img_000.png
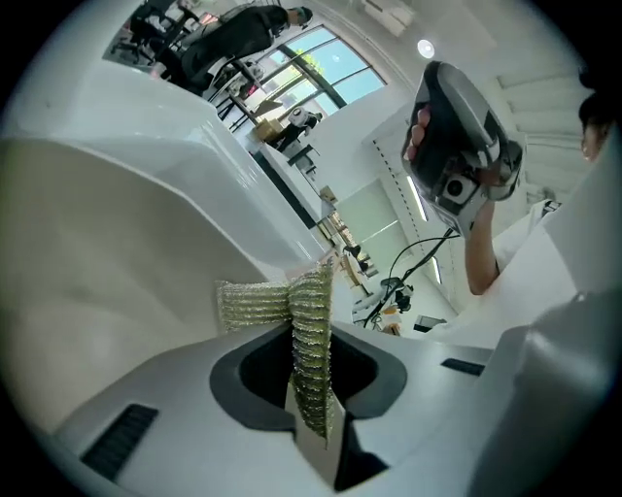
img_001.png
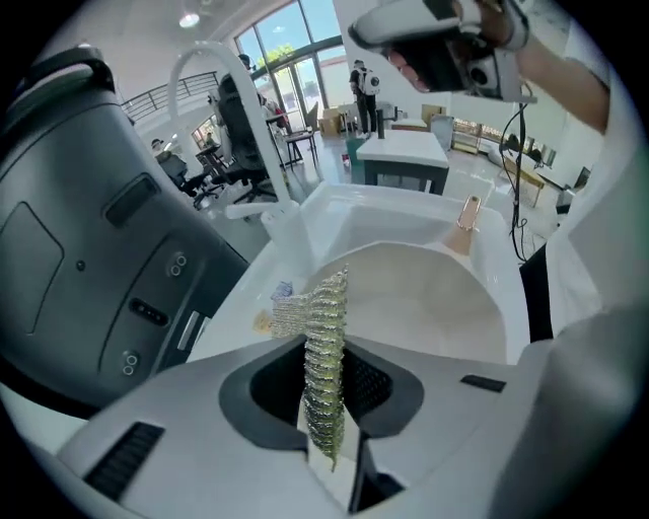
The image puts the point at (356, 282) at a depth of 27 centimeters.
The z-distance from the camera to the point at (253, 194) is 139 centimeters.
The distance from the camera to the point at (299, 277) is 26 centimeters.
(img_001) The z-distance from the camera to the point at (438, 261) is 21 centimeters.
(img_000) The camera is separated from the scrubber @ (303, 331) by 9 centimeters.
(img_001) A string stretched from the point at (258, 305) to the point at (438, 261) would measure 30 centimeters.
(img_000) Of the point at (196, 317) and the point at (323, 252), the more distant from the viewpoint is the point at (323, 252).
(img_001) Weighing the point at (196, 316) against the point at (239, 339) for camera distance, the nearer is the point at (239, 339).
